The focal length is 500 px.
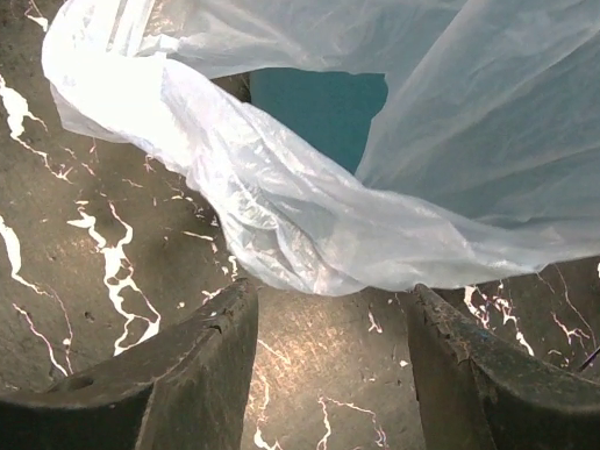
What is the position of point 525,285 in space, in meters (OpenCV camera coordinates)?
(0.177, 0.047, 0.380)

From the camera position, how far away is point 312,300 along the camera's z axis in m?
0.320

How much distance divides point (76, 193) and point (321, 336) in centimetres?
16.6

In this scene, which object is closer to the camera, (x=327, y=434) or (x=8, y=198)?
(x=8, y=198)

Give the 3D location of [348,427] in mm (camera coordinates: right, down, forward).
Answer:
(31, 129, 317)

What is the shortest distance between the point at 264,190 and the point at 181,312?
0.184m

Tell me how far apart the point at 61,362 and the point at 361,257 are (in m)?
0.207

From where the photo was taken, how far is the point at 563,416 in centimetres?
4.5

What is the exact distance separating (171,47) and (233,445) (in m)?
0.110

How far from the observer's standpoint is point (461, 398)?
0.082 metres

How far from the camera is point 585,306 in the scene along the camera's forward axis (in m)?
0.398

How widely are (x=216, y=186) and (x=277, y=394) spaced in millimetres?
207

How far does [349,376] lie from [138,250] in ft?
0.496

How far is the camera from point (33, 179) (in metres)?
0.280

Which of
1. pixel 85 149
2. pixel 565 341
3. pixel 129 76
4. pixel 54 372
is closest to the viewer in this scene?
pixel 129 76

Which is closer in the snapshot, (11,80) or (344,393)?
(11,80)

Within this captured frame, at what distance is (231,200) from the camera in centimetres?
13.2

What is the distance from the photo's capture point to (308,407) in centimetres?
31.0

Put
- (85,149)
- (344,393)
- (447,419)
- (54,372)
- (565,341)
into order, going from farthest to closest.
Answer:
1. (565,341)
2. (344,393)
3. (85,149)
4. (54,372)
5. (447,419)

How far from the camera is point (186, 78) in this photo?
13.2cm

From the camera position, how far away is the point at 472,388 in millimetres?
75

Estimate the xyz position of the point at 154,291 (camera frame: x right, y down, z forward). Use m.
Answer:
(-0.082, 0.038, 0.291)
